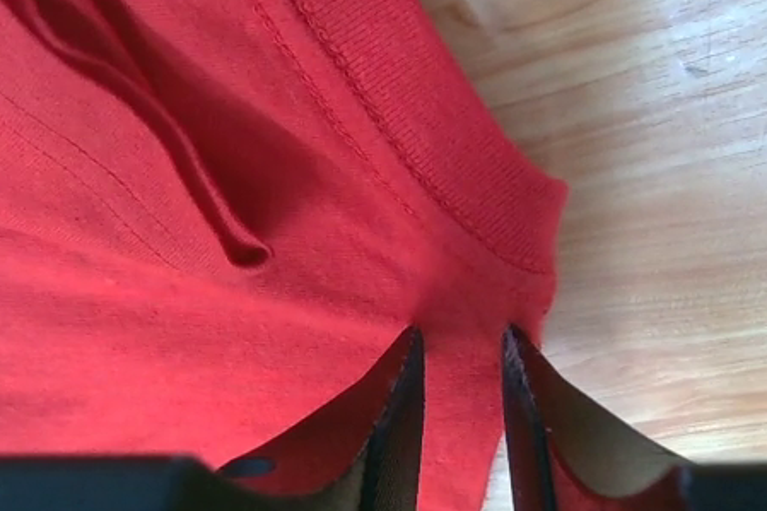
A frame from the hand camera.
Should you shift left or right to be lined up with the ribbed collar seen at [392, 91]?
Left
